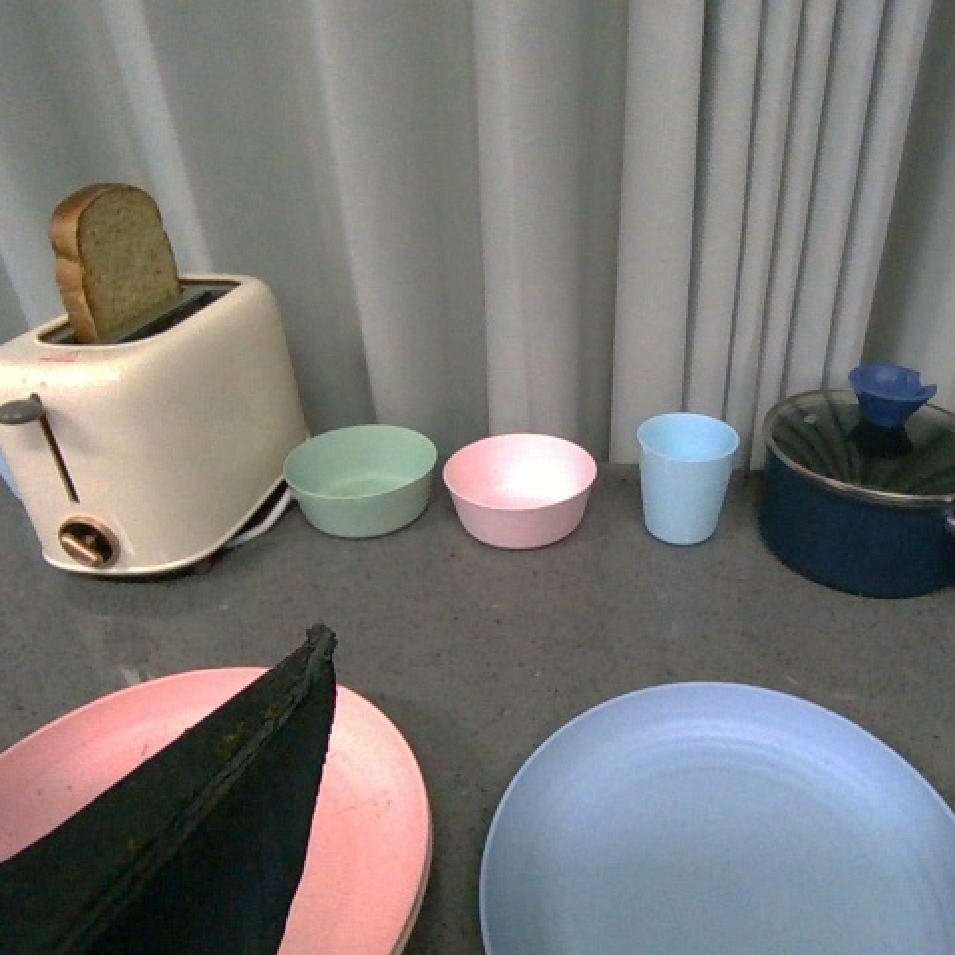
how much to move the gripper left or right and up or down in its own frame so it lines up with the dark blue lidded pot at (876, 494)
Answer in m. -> Right: 0.172 metres, down: 0.189 metres
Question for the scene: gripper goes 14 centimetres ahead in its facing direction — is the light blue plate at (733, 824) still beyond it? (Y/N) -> Y
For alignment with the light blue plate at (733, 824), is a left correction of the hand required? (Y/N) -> N
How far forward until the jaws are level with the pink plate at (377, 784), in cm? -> 18.4 centimetres
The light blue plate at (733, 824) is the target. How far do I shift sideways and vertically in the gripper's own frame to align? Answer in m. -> Right: 0.060 metres, down: 0.270 metres
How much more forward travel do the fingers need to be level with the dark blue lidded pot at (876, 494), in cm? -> 36.3 centimetres
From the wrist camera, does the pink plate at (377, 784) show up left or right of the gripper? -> Left
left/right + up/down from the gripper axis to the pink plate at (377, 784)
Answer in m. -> Left: 0.114 metres, down: 0.248 metres
